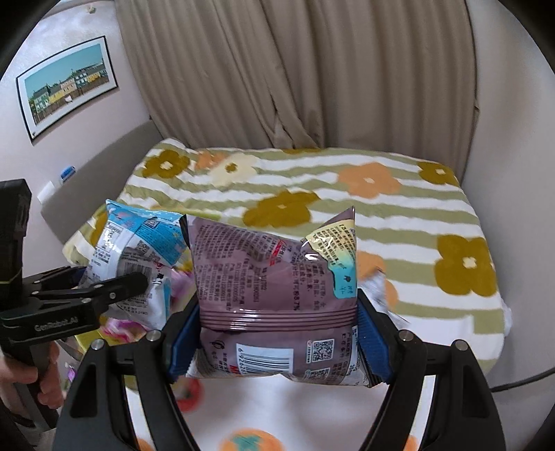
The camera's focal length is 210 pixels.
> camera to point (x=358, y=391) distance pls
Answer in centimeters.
22 cm
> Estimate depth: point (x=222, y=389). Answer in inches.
10 in
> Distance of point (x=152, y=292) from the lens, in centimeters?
19 cm
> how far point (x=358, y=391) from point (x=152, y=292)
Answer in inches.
12 in
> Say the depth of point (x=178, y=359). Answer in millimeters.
62 mm
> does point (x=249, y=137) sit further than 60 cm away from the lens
yes
